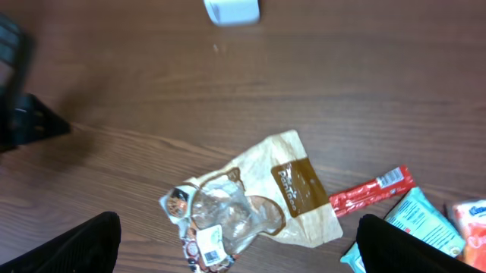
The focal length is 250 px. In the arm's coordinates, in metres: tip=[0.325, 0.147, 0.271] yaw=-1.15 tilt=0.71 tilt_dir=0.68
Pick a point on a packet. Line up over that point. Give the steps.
Packet: at (262, 196)
Going straight down, the gripper lands at: (280, 207)
Gap right in the image ≈ -0.025 m
Gap up in the image ≈ 0.013 m
Image right, in the arm's axes = (cos(yaw), sin(yaw)) = (cos(-1.15), sin(-1.15)) = (0.408, -0.913)
Image up, in the arm's axes = (-sin(yaw), cos(yaw)) = (0.913, 0.408)
Move = gap right * image right + gap up * image up = -0.025 * (0.408, -0.913) + 0.013 * (0.913, 0.408) = (0.002, 0.028) m
New position = tip + move = (0.325, 0.147) + (0.002, 0.028) = (0.327, 0.175) m
Distance to move = sqrt(0.002^2 + 0.028^2) = 0.028 m
Lined up before moving (within 0.02 m)? 0.028 >= 0.02, so no
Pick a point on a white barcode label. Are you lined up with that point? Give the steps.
White barcode label: at (393, 177)
Going straight down, the gripper lands at: (280, 207)
Gap right in the image ≈ 0.147 m
Gap up in the image ≈ 0.039 m
Image right, in the arm's axes = (cos(yaw), sin(yaw)) = (cos(-1.15), sin(-1.15)) = (0.408, -0.913)
Image up, in the arm's axes = (-sin(yaw), cos(yaw)) = (0.913, 0.408)
Move = gap right * image right + gap up * image up = 0.147 * (0.408, -0.913) + 0.039 * (0.913, 0.408) = (0.096, -0.118) m
New position = tip + move = (0.325, 0.147) + (0.096, -0.118) = (0.421, 0.029) m
Distance to move = sqrt(0.096^2 + (-0.118)^2) = 0.152 m
Lined up (within 0.02 m)? 0.152 >= 0.02, so no
